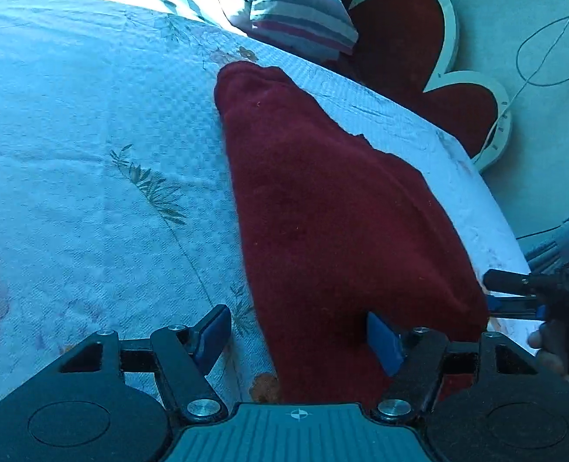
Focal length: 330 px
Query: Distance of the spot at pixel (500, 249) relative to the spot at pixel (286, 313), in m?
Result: Estimated: 0.637 meters.
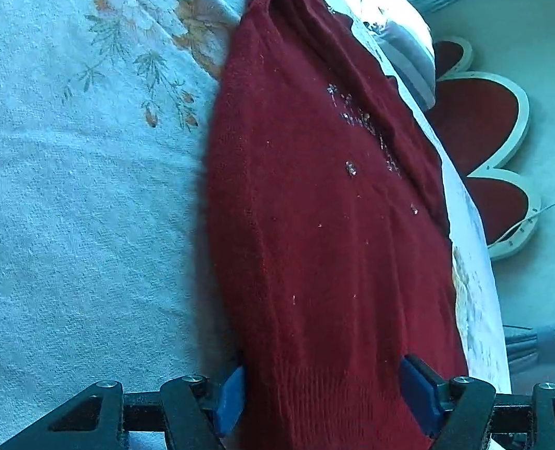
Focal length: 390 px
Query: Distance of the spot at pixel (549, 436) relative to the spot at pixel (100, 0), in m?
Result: Estimated: 0.222 meters.
